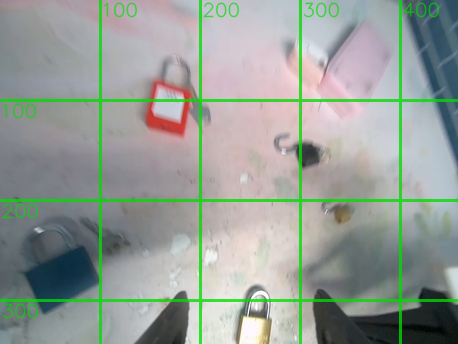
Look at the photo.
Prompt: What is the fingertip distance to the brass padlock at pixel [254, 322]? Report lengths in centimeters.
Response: about 14.0 cm

